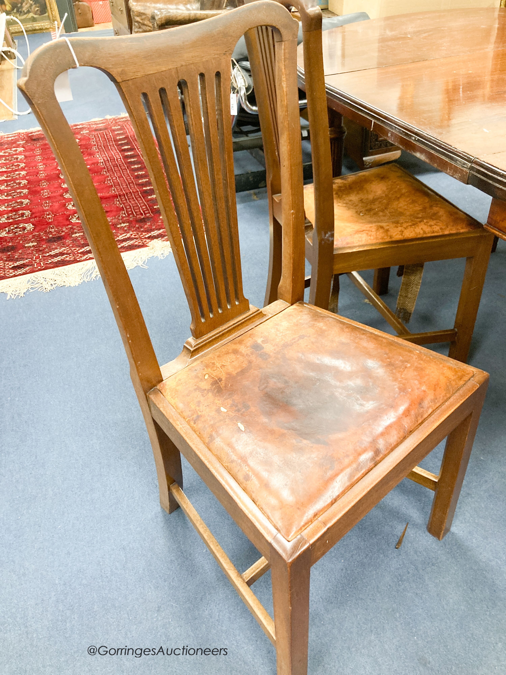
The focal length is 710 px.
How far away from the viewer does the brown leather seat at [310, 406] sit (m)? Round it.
1.1 m

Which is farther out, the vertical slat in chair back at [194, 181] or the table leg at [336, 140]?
the table leg

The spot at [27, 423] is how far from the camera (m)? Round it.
1.7 m

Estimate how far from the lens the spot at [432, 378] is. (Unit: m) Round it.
1.1 m

